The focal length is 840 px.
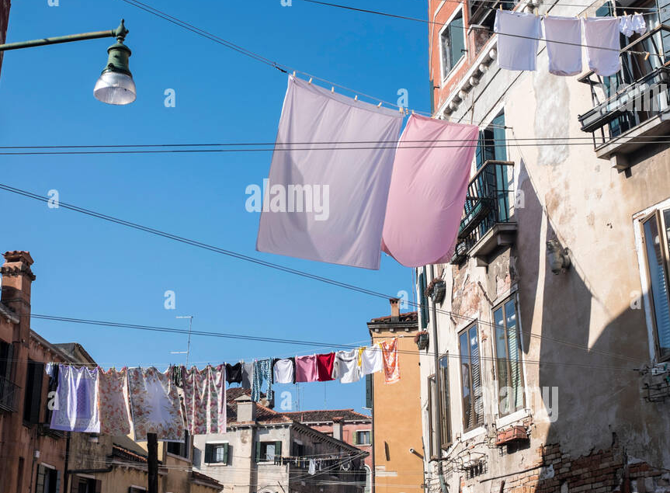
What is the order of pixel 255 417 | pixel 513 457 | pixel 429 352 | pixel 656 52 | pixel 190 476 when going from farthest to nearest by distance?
pixel 255 417 > pixel 190 476 > pixel 429 352 > pixel 513 457 > pixel 656 52

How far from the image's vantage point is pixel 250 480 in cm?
4654

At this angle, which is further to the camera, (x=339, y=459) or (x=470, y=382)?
(x=339, y=459)

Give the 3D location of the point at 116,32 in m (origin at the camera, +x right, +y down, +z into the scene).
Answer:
(-1.92, -1.88, 7.27)

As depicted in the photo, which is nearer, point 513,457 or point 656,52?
point 656,52

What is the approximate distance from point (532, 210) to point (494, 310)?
2003 mm

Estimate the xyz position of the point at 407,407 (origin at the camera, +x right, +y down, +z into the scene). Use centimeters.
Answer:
(275, 611, 3198)

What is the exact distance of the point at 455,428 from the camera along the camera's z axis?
15981 mm

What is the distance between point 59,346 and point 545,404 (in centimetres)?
2058

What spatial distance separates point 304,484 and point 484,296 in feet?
119

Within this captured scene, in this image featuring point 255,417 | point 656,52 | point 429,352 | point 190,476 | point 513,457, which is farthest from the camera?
point 255,417

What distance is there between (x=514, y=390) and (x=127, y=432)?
33.8 ft

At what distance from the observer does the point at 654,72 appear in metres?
10.3

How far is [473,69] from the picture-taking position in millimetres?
15735

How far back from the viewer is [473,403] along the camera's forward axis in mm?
15020

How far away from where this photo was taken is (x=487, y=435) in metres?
14.1

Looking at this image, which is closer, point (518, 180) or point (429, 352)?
point (518, 180)

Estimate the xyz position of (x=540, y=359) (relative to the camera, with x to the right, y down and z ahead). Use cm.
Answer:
(302, 167, 1255)

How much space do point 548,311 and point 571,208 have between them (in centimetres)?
157

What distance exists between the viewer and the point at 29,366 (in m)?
23.5

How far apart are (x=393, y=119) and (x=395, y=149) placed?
1.36ft

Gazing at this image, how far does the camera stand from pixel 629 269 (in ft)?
35.6

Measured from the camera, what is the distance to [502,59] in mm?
10751
